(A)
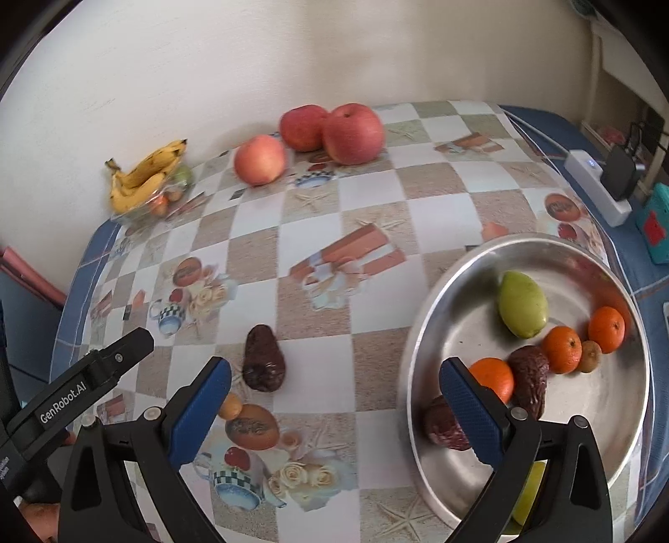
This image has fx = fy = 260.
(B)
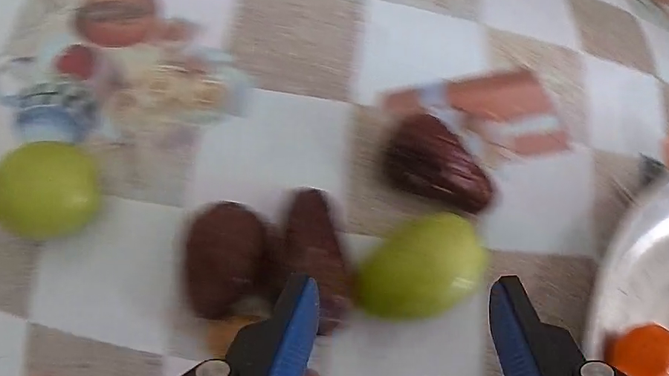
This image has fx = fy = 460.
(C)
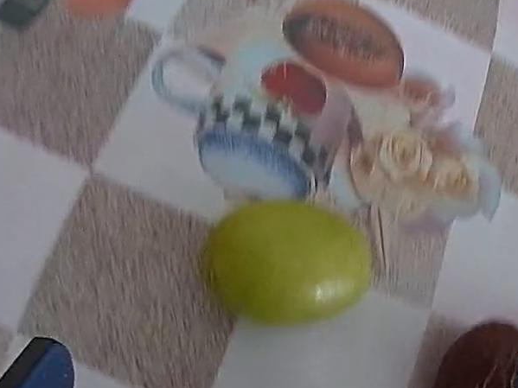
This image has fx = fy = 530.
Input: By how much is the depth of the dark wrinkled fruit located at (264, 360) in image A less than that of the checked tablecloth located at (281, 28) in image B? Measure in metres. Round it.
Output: 0.04 metres
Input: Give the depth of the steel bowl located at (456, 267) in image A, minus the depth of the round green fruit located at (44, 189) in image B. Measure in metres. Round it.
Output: 0.03 metres
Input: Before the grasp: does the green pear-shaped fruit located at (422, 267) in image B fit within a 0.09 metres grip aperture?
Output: Yes
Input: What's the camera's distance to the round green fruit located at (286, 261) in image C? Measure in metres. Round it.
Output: 0.15 metres
